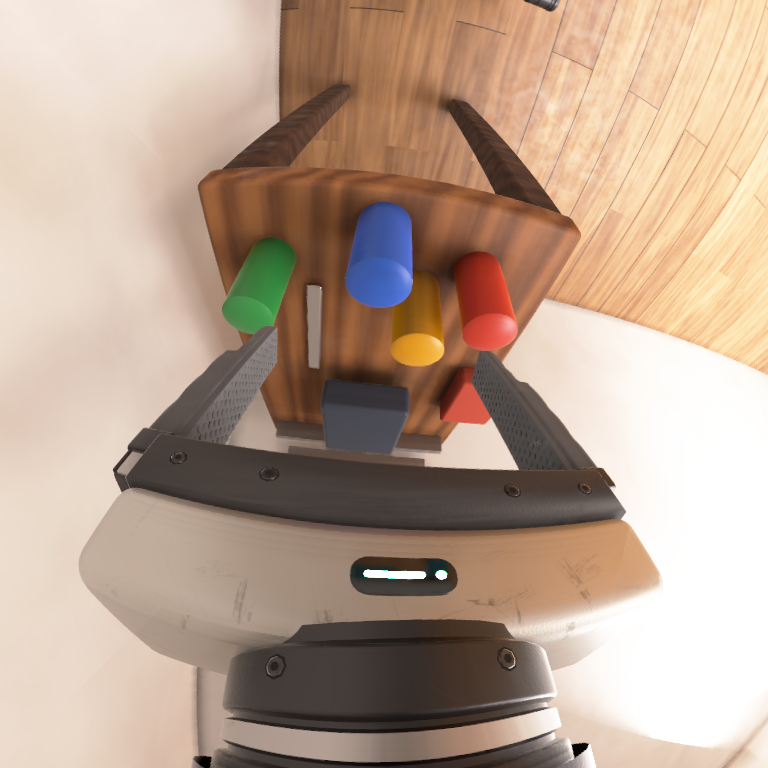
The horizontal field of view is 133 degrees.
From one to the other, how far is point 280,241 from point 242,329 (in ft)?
0.332

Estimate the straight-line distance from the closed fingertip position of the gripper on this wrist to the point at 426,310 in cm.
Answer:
12.5

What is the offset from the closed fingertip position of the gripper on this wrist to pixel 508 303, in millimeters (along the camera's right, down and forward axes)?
(117, -55, 72)

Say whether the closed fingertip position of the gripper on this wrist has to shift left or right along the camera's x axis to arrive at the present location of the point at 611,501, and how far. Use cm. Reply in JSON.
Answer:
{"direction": "right", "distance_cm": 6.7}

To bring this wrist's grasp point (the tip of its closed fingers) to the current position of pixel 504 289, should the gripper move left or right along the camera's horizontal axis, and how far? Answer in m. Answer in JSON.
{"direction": "right", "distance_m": 0.118}

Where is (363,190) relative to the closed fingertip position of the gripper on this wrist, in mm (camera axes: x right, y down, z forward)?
(-15, -157, 56)

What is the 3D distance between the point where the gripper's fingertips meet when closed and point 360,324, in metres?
0.225

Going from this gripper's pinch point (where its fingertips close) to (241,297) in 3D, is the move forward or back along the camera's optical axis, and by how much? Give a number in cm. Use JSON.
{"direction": "forward", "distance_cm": 5.3}

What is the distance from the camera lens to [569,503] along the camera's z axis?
7.2 cm

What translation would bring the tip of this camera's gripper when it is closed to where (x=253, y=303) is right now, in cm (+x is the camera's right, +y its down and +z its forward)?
(-10.9, -5.1, 5.8)

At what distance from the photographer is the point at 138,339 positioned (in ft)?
1.324

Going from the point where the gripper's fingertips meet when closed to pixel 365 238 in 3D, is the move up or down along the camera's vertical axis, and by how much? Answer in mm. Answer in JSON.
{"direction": "up", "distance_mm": 96}

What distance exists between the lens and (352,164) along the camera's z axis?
2.945 feet

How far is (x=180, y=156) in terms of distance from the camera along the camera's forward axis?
38.4 cm

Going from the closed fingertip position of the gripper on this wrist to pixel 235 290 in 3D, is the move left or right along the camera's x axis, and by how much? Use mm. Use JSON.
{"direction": "left", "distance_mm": 129}

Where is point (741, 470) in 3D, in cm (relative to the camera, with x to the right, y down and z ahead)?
(194.7, 47.1, 98.5)

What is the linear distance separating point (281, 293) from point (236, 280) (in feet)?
0.151

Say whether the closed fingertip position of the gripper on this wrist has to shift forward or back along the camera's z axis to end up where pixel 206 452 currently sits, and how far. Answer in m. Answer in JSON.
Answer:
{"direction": "back", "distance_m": 0.135}

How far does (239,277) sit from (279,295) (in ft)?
0.141

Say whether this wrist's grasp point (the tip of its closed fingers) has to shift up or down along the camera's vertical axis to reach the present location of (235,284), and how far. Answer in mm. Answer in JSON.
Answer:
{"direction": "up", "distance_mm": 73}
